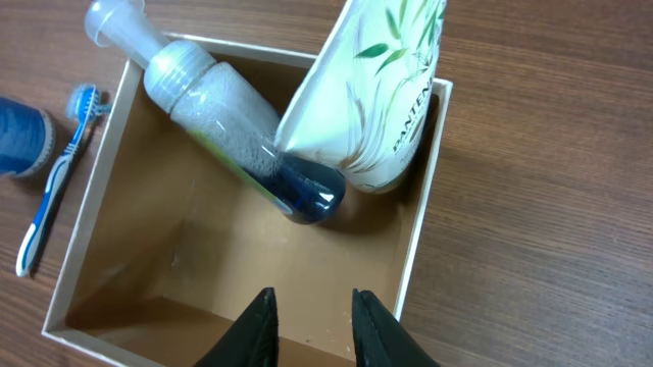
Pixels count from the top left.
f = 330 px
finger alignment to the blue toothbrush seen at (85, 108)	Left by 8.8 in; up by 0.3 in.
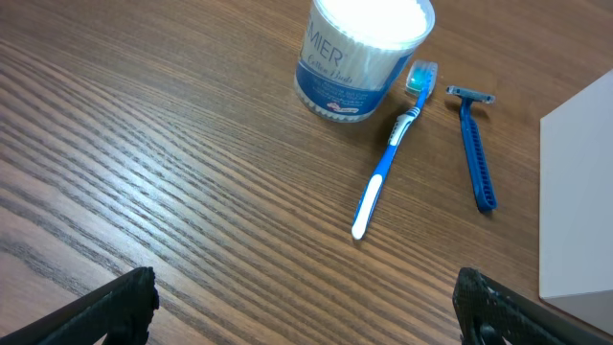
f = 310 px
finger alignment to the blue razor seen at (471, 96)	Right by 5.7 in; up by 0.5 in.
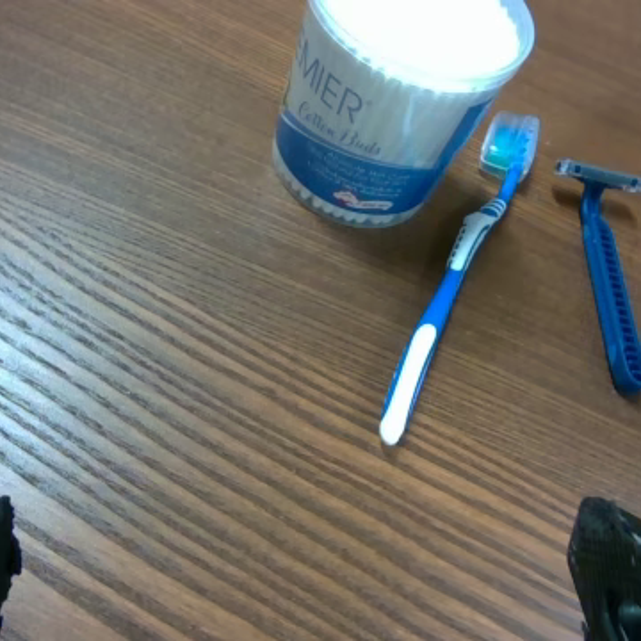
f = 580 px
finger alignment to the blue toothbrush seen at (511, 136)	Right by 4.2 in; up by 1.2 in.
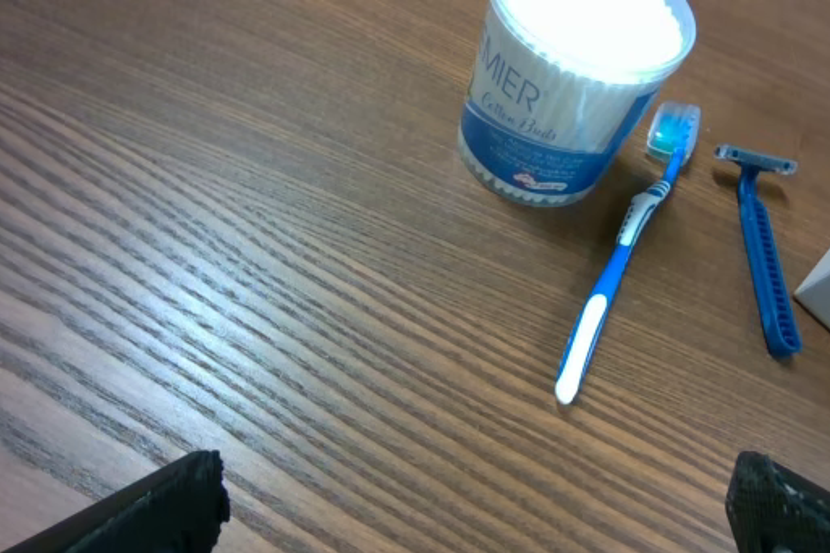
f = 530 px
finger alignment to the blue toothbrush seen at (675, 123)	Right by 4.2 in; up by 1.2 in.
